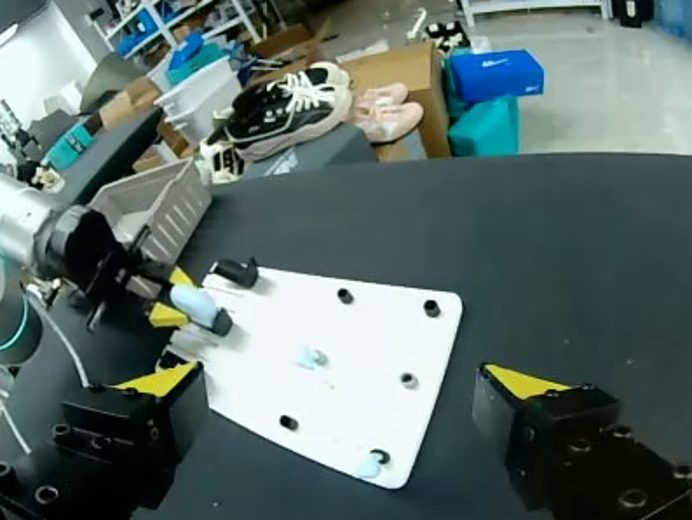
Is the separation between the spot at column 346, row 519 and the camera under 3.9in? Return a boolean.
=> False
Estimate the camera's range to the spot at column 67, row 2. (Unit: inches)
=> 111.7in.
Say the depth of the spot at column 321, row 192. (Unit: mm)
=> 456mm.
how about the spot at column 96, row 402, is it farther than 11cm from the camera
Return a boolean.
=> False
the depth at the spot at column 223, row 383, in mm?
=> 325mm.
